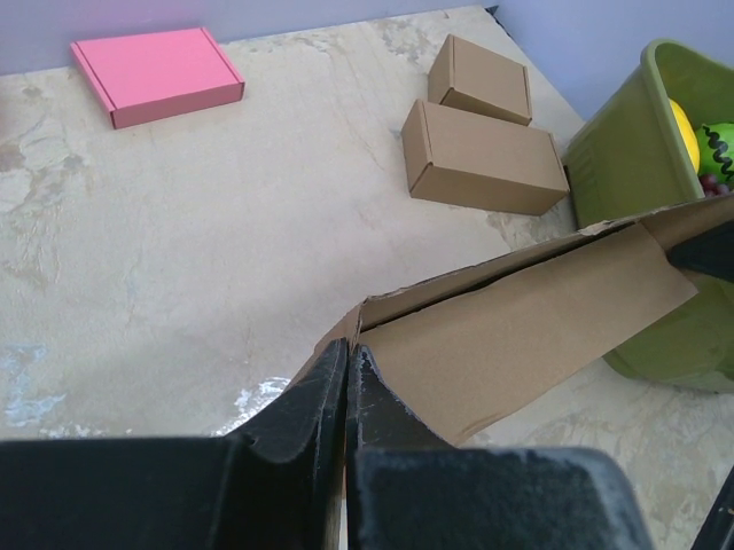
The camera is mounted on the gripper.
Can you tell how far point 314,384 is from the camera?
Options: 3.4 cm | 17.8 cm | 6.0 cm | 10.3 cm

10.3 cm

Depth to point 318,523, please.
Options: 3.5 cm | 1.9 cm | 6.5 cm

6.5 cm

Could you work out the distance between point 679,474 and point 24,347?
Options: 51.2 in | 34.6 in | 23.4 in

23.4 in

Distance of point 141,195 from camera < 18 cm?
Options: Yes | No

No

